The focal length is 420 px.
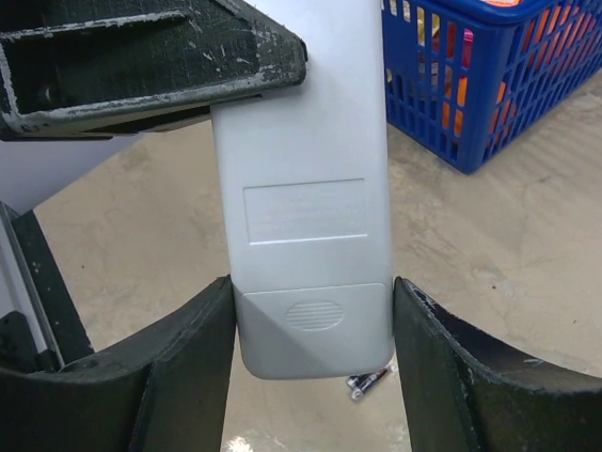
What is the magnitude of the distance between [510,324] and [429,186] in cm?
16.6

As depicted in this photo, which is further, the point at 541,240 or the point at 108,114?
the point at 541,240

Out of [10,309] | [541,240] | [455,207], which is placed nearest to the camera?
[541,240]

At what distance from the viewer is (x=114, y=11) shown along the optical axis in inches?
4.61

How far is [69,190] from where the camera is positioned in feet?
1.918

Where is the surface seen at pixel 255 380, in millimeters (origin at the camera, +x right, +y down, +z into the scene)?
(-41, 140, 378)

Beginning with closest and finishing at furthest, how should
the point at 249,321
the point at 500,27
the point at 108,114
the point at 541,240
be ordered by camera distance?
the point at 108,114
the point at 249,321
the point at 500,27
the point at 541,240

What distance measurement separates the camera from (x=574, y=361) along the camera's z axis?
323 millimetres

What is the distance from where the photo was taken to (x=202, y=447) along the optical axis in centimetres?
9.8

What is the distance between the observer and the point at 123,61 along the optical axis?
11.9 centimetres

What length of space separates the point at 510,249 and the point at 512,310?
0.203 ft

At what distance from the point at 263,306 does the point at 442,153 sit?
0.369 metres

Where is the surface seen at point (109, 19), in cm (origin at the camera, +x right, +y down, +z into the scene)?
(-5.2, -5.6, 11.7)

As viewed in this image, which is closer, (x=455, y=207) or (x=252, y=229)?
(x=252, y=229)

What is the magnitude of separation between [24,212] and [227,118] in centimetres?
60.9

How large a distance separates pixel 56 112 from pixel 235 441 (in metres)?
0.319

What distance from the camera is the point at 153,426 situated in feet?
0.227

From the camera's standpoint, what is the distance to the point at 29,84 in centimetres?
11.7

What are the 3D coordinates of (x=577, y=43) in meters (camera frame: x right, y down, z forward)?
(0.252, -0.166, 0.371)

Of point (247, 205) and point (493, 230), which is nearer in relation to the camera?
point (247, 205)

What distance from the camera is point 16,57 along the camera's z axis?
4.52 inches

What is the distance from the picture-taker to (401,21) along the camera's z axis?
0.355 meters

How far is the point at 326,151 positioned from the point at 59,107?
7.6 centimetres
